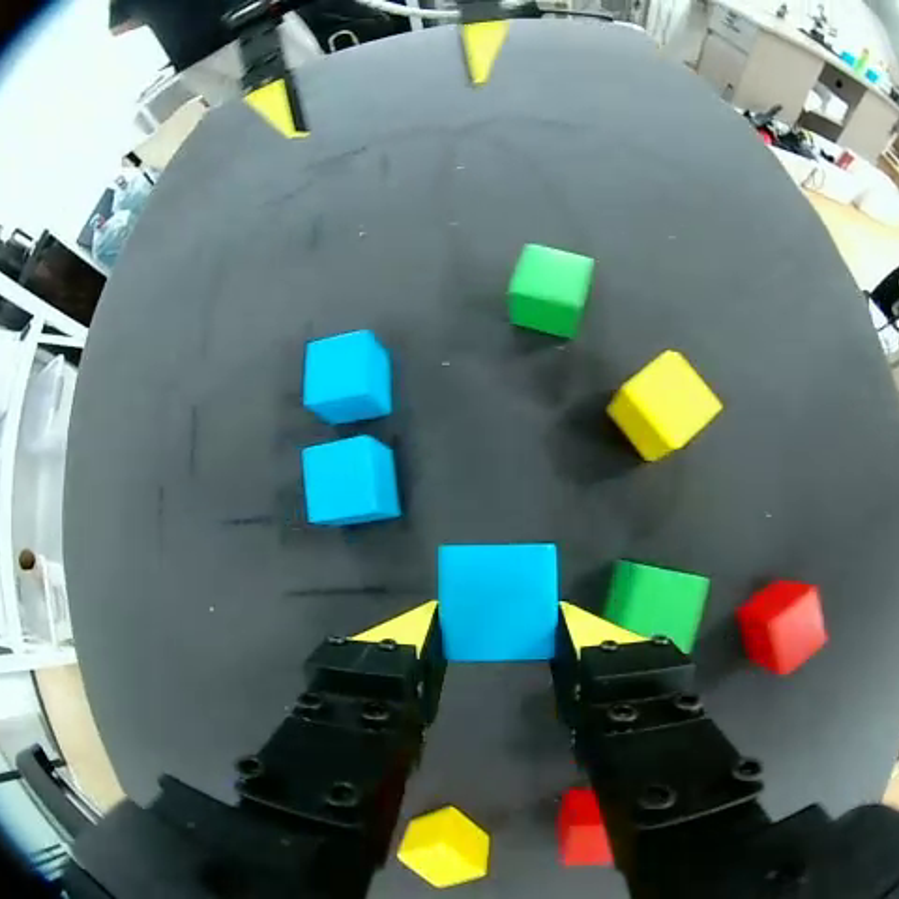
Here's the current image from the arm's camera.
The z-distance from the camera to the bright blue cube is ninety-nine millimetres.
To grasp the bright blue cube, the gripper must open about thirty-two millimetres.
